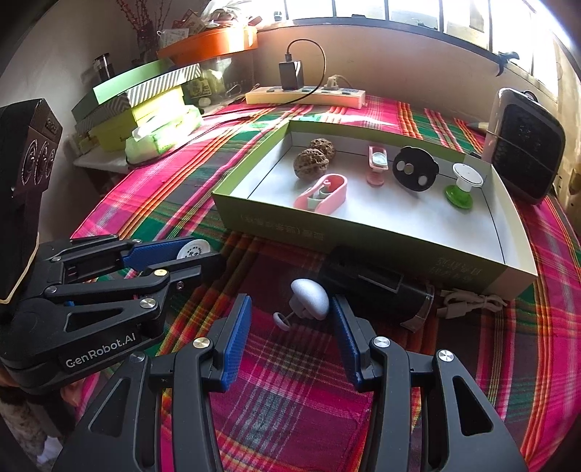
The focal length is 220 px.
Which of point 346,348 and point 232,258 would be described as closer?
point 346,348

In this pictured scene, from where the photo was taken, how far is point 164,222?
192mm

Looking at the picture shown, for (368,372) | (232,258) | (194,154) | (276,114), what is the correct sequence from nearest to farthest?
(368,372) < (232,258) < (194,154) < (276,114)

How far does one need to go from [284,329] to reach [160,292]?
0.069 meters

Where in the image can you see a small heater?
(523, 145)

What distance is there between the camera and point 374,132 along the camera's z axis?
19.8 centimetres

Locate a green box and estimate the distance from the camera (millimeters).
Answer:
[327, 232], 129 millimeters

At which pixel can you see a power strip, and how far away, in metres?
[333,98], 0.350 metres

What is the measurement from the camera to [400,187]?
187 millimetres

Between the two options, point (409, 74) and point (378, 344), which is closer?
point (378, 344)

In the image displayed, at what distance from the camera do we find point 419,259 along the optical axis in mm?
114

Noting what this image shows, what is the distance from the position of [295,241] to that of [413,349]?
0.330 feet

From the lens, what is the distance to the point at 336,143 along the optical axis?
225 millimetres

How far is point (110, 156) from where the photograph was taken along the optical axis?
0.393 meters

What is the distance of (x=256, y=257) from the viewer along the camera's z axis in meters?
0.154

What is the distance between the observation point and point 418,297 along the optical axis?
9.9 centimetres

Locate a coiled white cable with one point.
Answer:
(468,303)

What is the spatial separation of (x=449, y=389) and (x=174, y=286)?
127 millimetres

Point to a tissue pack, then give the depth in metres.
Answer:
(163, 133), 0.283 metres

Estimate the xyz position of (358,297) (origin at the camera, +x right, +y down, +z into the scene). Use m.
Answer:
(0.036, 0.028, 0.109)

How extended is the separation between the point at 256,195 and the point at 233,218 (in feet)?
0.155

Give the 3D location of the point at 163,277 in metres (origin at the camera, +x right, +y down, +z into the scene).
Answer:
(-0.060, 0.017, 0.095)

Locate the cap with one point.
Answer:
[193,250]
